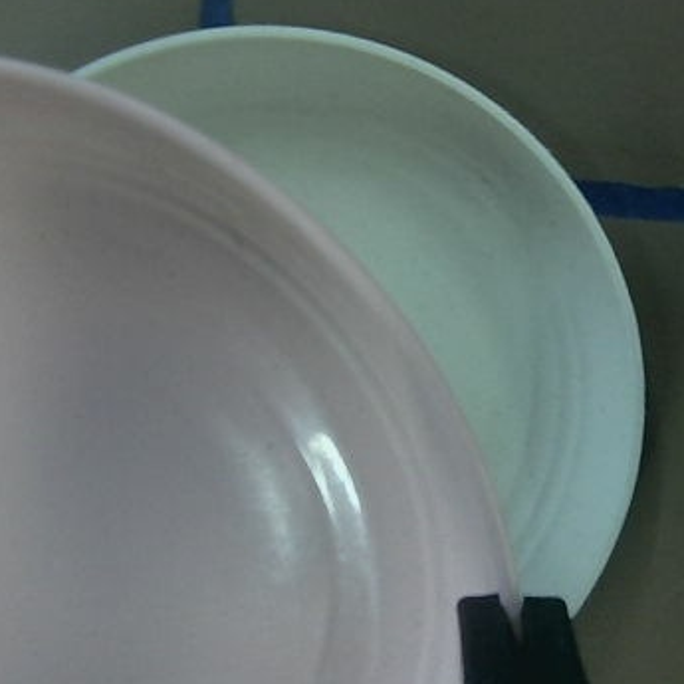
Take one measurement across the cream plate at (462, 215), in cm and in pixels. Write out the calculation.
Physical size ≈ 15.4 cm
Edge pixels: (242, 29), (633, 485)
Size in pixels = √((633 − 242)² + (485 − 29)²) = 601 px
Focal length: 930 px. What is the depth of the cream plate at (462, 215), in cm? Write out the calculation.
Distance from the camera = focal length × physical size / size in pixels = 930 × 15.4 / 601 = 23.8 cm
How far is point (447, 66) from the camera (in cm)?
25.6
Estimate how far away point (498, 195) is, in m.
0.242
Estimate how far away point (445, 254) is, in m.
0.252
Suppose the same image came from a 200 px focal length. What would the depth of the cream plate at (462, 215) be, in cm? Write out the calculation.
Distance from the camera = focal length × physical size / size in pixels = 200 × 15.4 / 601 = 5.1 cm
